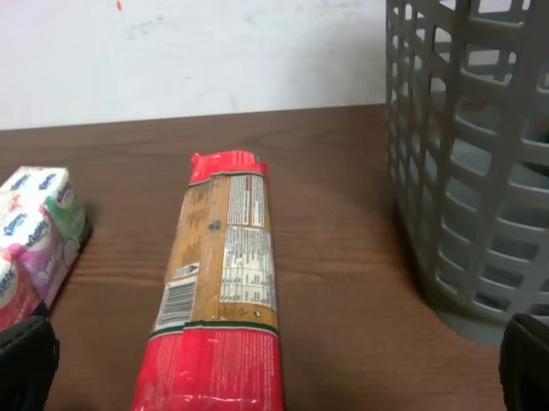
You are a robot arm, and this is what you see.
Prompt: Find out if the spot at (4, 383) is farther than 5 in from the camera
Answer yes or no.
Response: no

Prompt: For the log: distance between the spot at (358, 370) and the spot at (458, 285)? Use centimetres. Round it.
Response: 9 cm

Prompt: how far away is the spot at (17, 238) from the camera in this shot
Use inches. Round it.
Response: 11 in

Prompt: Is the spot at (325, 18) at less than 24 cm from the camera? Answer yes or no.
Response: no

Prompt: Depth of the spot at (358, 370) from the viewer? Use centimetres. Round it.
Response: 27 cm

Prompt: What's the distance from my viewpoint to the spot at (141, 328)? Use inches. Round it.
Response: 12 in

